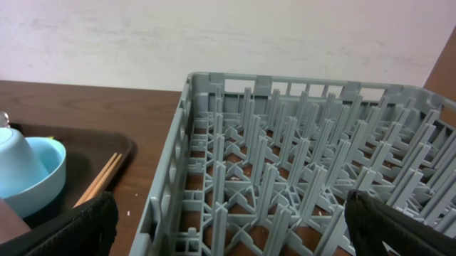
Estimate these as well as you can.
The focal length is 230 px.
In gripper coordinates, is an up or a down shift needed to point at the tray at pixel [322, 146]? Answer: Down.
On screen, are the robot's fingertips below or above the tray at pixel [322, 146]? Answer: Below.
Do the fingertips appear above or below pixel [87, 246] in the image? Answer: Above.
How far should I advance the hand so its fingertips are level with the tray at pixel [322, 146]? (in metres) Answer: Roughly 0.242 m.
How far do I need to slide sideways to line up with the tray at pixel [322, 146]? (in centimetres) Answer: Right 14.8 cm.
